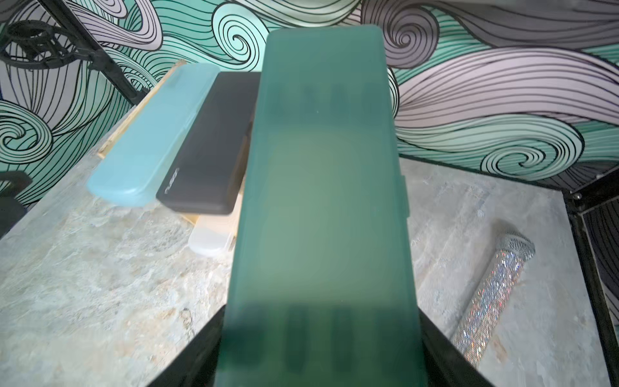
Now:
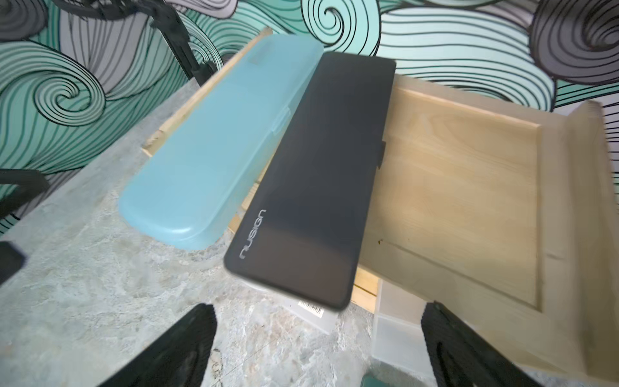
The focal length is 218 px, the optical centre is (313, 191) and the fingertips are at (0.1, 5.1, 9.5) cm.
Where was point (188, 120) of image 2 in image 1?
[128, 130]
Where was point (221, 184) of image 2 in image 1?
[154, 161]
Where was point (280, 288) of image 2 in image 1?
[189, 204]
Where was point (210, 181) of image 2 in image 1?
[145, 162]
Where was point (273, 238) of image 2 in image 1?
[184, 182]
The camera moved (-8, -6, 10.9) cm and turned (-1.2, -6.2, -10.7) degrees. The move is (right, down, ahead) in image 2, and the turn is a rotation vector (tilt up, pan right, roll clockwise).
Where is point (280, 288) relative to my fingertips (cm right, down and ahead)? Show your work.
Same point in image 1: (189, 204)
Lens distortion: small
Without the rotation = (189, 204) rotated by (1.2, 6.2, 10.7) degrees = (219, 179)
Disparity in y = 179 − 288 = -109 px
Pixels from centre = 179 − 191 = -12 px
Depth = (focal length × move down − pixels from centre × move ahead) / disparity = (218 × (-6) − (-12) × 10.9) / (-109) = (-1308 − (-130.8)) / (-109) = -1177.2 / (-109) = 10.8 cm
Right of the camera ≈ -1.7 cm
Down from the camera ≈ 4.5 cm
Offset = (right, down, depth) − fingertips = (-1.7, 4.5, 10.8) − (0.1, 5.1, 9.5) = (-1.8, -0.6, 1.3) cm
Between the fingers? maybe
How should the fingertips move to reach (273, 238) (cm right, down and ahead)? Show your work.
Same point in image 1: (184, 182)
Lens distortion: small
Without the rotation = (184, 182) rotated by (1.2, 6.2, 10.7) degrees = (218, 158)
Disparity in y = 158 − 238 = -80 px
Pixels from centre = 158 − 191 = -33 px
Depth = (focal length × move down − pixels from centre × move ahead) / disparity = (218 × (-6) − (-33) × 10.9) / (-80) = (-1308 − (-359.7)) / (-80) = -948.3 / (-80) = 11.9 cm
Right of the camera ≈ -2.2 cm
Down from the camera ≈ 2.4 cm
Offset = (right, down, depth) − fingertips = (-2.2, 2.4, 11.9) − (0.1, 5.1, 9.5) = (-2.3, -2.7, 2.4) cm
Between the fingers? no
